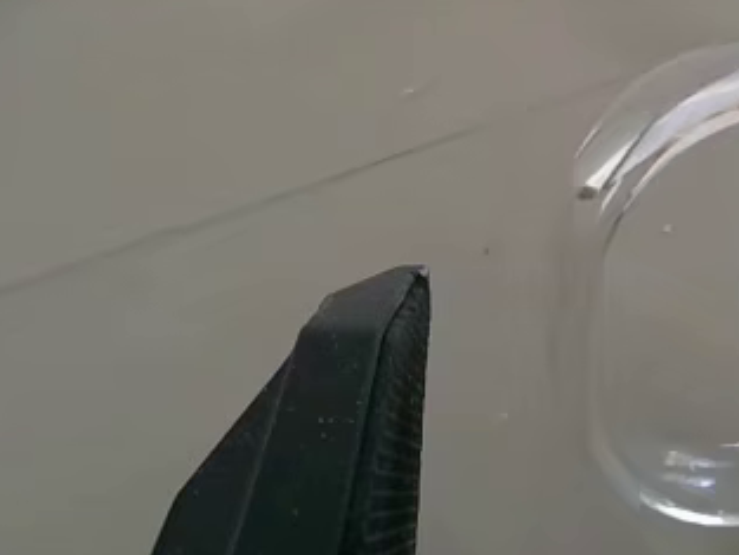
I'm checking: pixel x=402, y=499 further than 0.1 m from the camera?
no

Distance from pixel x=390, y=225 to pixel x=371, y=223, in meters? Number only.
0.005

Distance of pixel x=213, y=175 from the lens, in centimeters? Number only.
27.6

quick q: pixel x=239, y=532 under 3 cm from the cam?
no

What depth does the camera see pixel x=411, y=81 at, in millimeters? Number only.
318

